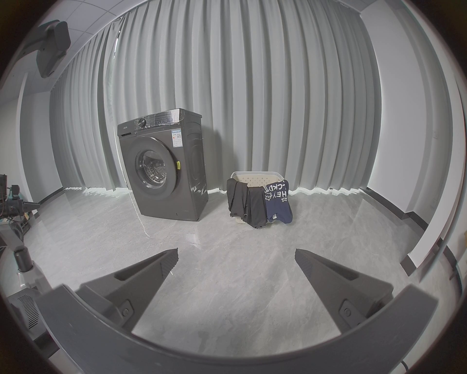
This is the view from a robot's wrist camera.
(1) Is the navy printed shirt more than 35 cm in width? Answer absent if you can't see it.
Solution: no
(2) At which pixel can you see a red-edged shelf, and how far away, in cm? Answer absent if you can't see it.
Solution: absent
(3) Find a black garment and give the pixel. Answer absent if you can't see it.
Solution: (243, 201)
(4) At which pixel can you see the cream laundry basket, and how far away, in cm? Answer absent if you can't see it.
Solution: (255, 176), 105 cm
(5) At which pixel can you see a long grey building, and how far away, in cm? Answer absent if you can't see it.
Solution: absent
